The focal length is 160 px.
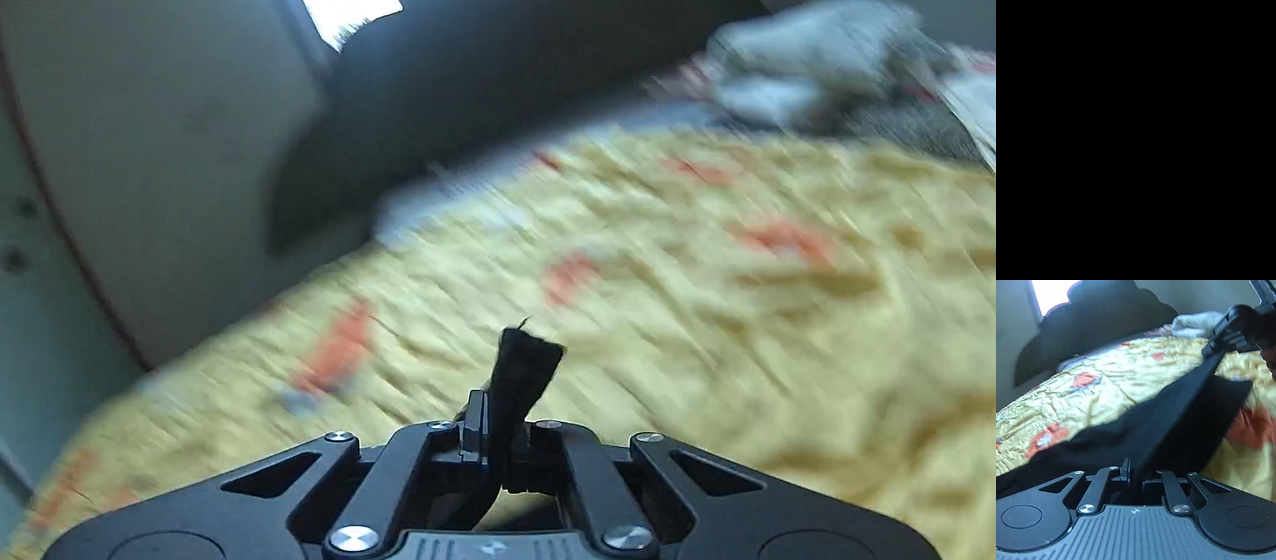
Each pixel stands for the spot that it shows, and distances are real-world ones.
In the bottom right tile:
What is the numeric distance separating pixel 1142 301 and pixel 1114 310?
36.0 cm

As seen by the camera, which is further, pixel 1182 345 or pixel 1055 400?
pixel 1182 345

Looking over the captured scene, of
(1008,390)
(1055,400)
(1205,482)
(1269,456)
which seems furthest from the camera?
(1008,390)

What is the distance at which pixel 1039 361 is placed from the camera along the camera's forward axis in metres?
1.12

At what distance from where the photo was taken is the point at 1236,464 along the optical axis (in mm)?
131

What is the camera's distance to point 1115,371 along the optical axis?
1.498 feet

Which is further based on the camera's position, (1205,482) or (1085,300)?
(1085,300)

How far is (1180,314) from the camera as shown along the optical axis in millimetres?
1743

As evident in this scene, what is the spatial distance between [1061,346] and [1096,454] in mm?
1340

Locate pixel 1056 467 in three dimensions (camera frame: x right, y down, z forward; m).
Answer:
(-0.101, 0.059, 0.180)

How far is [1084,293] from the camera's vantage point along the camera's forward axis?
107.3 centimetres

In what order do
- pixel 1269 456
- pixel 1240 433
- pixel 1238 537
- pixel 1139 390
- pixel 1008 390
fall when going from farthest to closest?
pixel 1008 390 → pixel 1139 390 → pixel 1240 433 → pixel 1269 456 → pixel 1238 537

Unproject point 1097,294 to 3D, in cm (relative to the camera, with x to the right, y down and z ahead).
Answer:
(-35.9, -117.9, 113.9)

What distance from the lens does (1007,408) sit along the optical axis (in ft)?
1.70

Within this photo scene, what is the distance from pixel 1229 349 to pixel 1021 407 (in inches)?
22.97

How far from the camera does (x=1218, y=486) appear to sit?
77 millimetres

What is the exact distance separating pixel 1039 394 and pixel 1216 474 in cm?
57.9

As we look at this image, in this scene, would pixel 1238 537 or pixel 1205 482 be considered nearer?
pixel 1238 537

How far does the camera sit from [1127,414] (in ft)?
0.80

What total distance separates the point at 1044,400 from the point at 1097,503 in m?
0.45

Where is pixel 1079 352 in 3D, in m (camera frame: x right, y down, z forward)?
(-0.498, -0.598, 1.288)

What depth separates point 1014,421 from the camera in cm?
36.6

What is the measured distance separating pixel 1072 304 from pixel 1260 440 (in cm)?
156.3
